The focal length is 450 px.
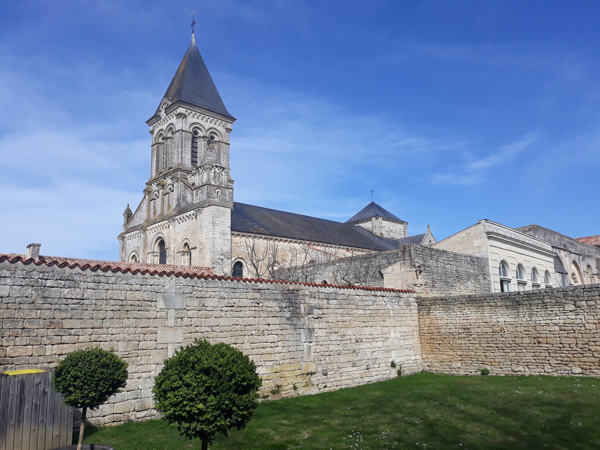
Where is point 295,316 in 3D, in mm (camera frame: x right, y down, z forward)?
(-130, 2483, 12016)

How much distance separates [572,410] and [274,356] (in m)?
6.69

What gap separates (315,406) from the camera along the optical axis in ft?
34.3

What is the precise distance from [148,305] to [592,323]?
11766 millimetres

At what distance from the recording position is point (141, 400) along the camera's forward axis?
30.0 feet

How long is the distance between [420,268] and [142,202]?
2546 cm

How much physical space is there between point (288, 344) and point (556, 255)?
774 inches

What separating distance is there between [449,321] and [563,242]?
15.9m

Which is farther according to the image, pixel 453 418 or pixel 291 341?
pixel 291 341

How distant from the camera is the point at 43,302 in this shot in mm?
8297

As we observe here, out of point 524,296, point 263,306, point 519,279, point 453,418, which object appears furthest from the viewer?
point 519,279

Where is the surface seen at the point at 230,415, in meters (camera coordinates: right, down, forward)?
(-0.94, 2.57, 5.99)

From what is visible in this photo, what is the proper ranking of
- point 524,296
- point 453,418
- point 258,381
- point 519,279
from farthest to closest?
point 519,279
point 524,296
point 453,418
point 258,381

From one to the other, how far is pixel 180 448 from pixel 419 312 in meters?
10.6

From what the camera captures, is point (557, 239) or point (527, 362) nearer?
point (527, 362)

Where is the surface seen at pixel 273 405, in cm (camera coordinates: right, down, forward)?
(-63, 425, 1050)

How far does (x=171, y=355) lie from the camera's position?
32.2ft

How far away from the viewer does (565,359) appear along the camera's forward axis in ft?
41.8

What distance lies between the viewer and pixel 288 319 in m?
11.9

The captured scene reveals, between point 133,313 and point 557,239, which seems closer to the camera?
point 133,313

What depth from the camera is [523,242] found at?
70.3 ft

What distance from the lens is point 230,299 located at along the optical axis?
428 inches

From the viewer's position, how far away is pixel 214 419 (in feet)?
19.1
